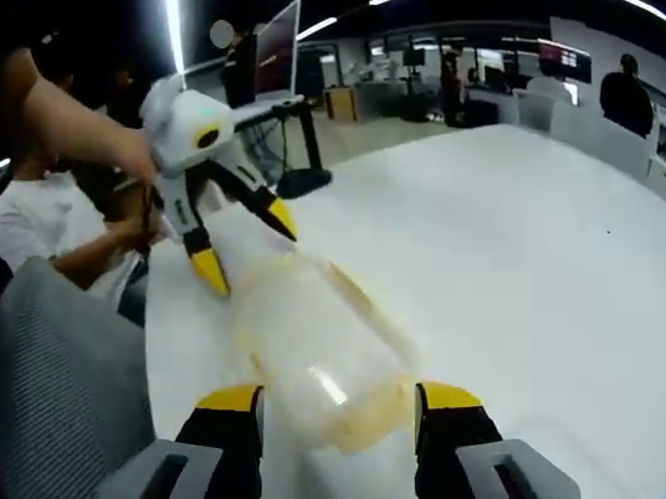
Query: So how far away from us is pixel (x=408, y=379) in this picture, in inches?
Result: 6.5 in
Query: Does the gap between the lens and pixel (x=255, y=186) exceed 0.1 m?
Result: Yes
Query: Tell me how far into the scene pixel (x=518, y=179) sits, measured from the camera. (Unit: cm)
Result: 39.4 cm
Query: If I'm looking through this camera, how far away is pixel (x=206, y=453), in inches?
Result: 2.0 in
